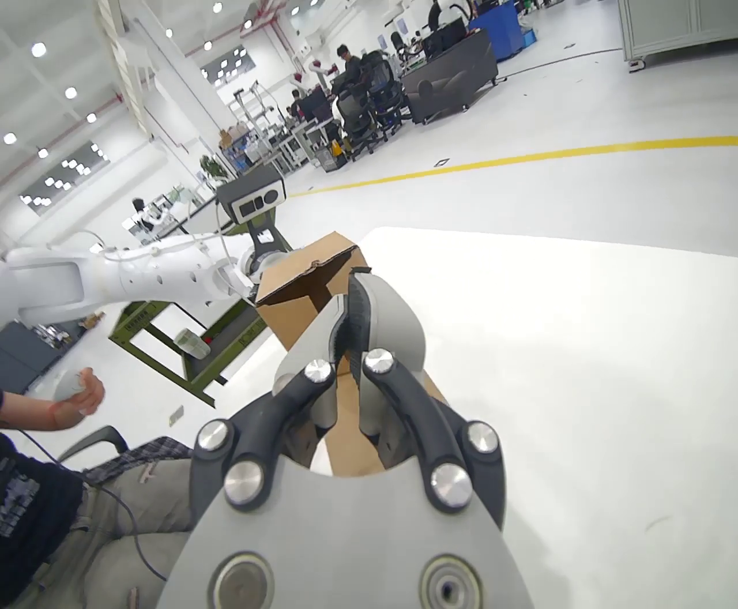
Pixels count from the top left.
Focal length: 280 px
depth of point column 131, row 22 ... 11.7 feet
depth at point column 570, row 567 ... 0.6 feet
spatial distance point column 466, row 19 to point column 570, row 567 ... 17.0 feet
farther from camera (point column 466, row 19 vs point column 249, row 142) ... point column 249, row 142
